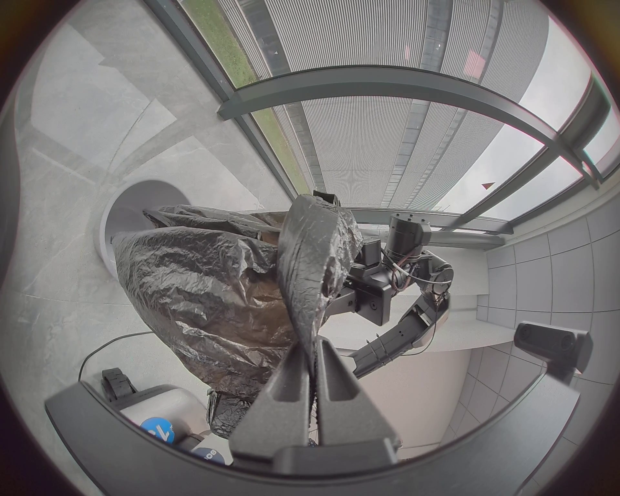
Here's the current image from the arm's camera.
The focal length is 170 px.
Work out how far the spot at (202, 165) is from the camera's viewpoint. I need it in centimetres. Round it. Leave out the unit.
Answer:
58
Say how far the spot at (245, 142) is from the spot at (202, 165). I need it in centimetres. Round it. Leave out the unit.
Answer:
39
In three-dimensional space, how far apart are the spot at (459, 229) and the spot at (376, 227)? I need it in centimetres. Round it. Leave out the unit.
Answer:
115
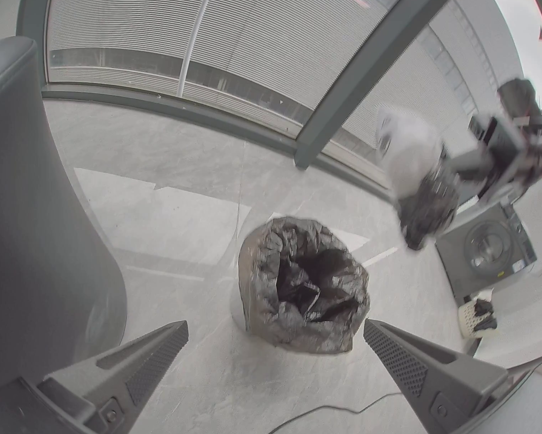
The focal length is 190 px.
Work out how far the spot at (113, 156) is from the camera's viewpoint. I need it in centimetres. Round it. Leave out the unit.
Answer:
49
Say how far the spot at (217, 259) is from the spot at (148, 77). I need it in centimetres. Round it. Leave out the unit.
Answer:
83
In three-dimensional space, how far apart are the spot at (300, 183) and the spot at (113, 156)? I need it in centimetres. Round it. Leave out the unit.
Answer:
75
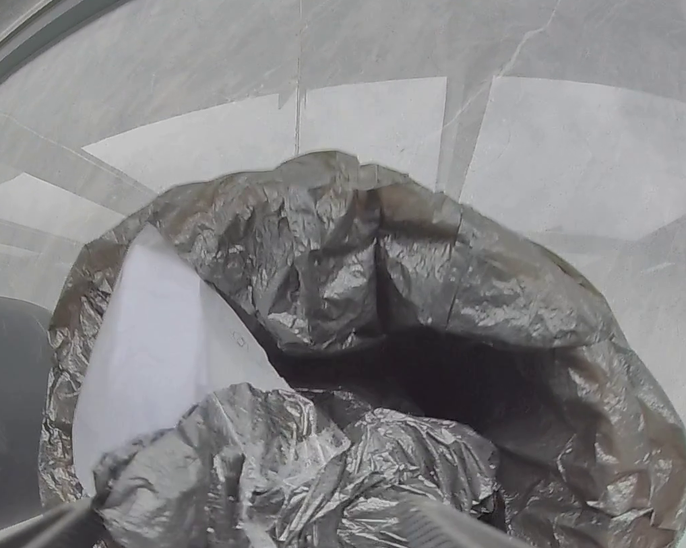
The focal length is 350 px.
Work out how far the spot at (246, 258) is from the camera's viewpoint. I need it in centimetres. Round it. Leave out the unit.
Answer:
10
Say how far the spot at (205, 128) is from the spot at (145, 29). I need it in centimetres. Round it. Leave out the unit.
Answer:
30
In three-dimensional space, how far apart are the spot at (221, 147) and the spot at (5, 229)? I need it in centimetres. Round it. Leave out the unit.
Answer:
50
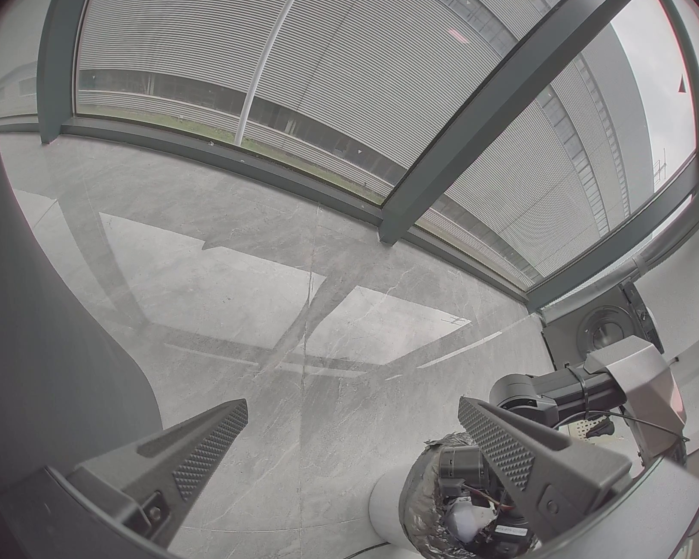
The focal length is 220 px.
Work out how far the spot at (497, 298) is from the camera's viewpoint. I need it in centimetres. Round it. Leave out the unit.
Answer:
123
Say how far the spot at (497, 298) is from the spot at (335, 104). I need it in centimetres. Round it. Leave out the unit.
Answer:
133
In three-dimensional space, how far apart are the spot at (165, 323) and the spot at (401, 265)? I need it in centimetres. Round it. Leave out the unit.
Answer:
77
